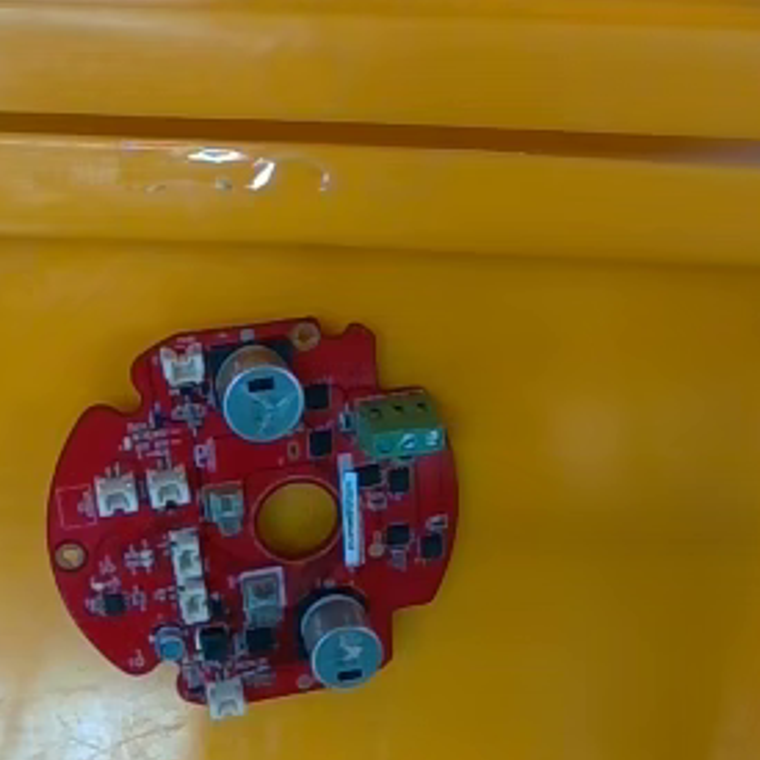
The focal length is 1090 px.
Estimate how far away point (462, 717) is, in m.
0.275
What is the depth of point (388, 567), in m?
0.252
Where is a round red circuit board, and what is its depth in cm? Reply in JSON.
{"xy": [150, 534], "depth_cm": 23.7}
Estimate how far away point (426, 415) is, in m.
0.231
